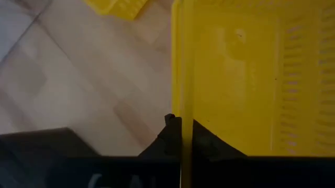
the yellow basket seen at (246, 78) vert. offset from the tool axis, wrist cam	1.3 cm up.
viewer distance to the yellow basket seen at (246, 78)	17.1 cm.
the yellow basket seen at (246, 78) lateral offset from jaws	6.8 cm to the right.
